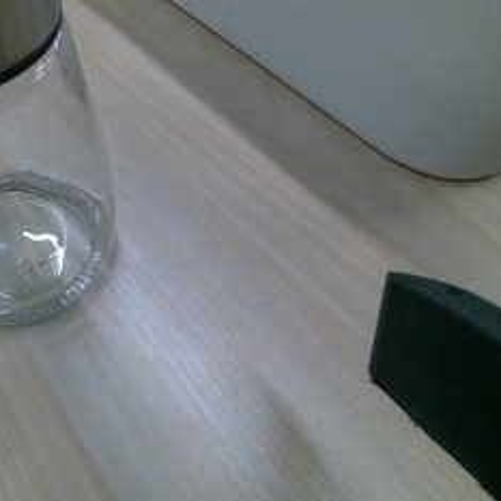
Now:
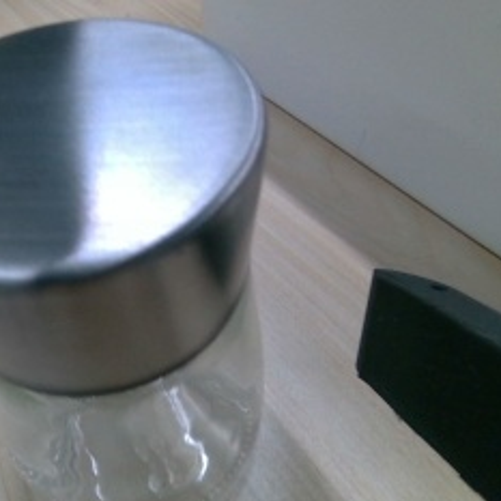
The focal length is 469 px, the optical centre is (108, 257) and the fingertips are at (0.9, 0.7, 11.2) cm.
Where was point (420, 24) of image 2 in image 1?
out of view
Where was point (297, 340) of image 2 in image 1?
[159, 180]
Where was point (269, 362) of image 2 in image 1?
[132, 196]
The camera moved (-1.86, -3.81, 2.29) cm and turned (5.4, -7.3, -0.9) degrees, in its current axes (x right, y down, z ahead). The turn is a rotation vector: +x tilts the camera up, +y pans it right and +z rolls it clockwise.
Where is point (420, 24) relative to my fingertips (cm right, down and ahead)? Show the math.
Match in image 1: out of view, so can't triangulate
Depth ≈ 13.9 cm
Right of the camera = (x − centre x) × depth ÷ focal length = (420 − 108) × 13.9 ÷ 469 = 9.2 cm
Down from the camera = (y − centre y) × depth ÷ focal length = (24 − 257) × 13.9 ÷ 469 = -6.9 cm
Offset = (right, down, depth) − fingertips = (9.2, -6.9, 13.9) − (0.9, 0.7, 11.2) = (8.3, -7.6, 2.7) cm
Between the fingers? no
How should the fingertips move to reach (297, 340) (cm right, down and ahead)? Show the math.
Match in image 1: (159, 180)
Lens distortion: small
Without the rotation = (159, 180) rotated by (-5.4, 7.3, 0.9) degrees = (221, 225)
Disparity in y = 225 − 340 = -115 px
Pixels from centre = 225 − 257 = -32 px
Depth = (focal length × move down − pixels from centre × move ahead) ÷ disparity = (469 × (-3.81) − (-32) × 2.29) ÷ (-115) = (-1786.89 − (-73.28)) ÷ (-115) = -1713.61 ÷ (-115) = 14.9 cm
Right of the camera = (x − centre x) × depth ÷ focal length = (297 − 108) × 14.9 ÷ 469 = 6.0 cm
Down from the camera = (y − centre y) × depth ÷ focal length = (340 − 257) × 14.9 ÷ 469 = 2.6 cm
Offset = (right, down, depth) − fingertips = (6.0, 2.6, 14.9) − (0.9, 0.7, 11.2) = (5.1, 1.9, 3.7) cm
Between the fingers? no
